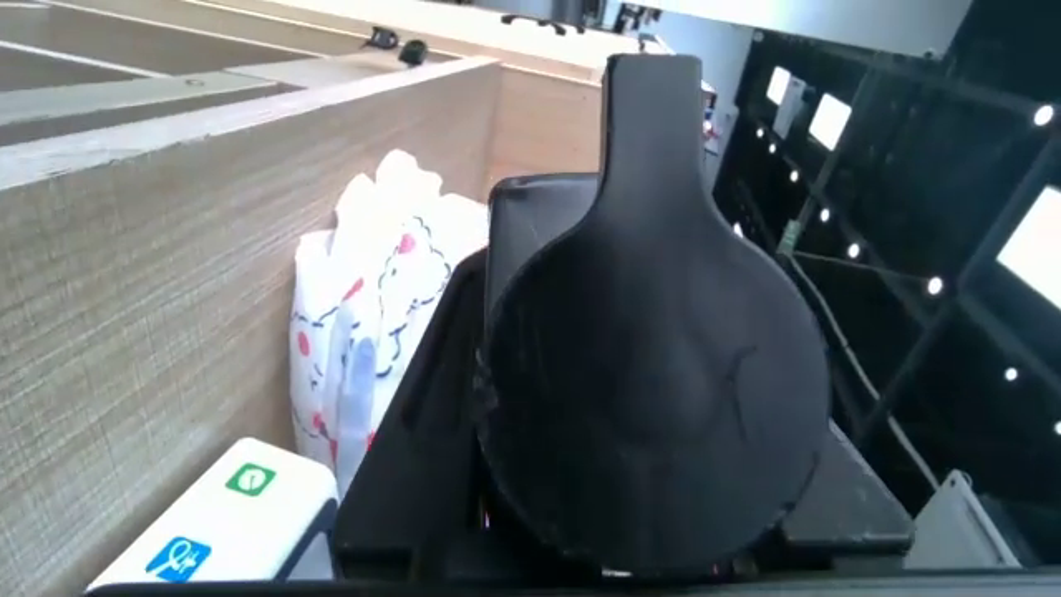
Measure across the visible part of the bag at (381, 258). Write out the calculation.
Real span ≈ 18.3 cm
Endpoints: (293, 417), (430, 173)
Span in pixels = √((430 - 293)² + (417 - 173)²) = 280 px
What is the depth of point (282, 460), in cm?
27.0
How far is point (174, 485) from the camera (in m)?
0.24
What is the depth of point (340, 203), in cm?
31.5
